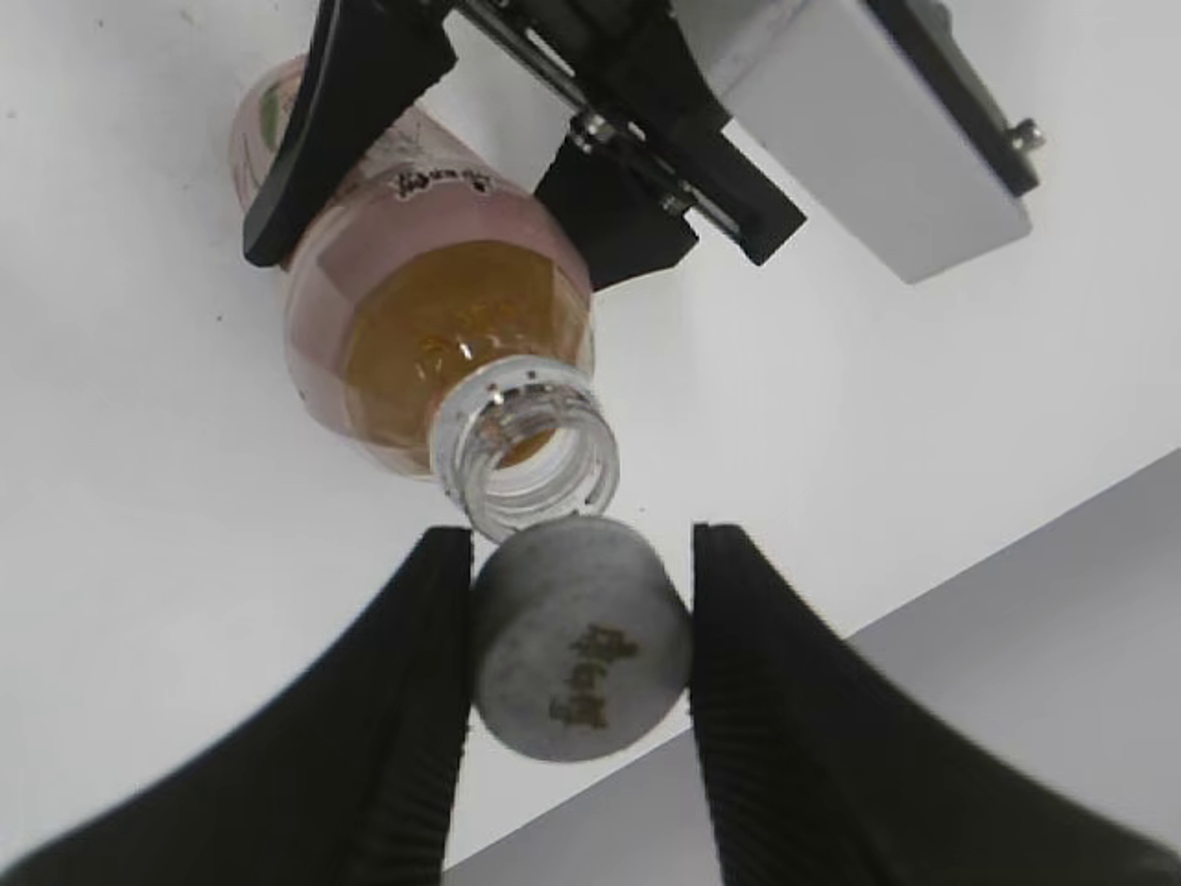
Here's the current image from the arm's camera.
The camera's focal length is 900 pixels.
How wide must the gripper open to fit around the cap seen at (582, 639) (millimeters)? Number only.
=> 27
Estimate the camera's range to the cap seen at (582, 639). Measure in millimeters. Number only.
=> 109
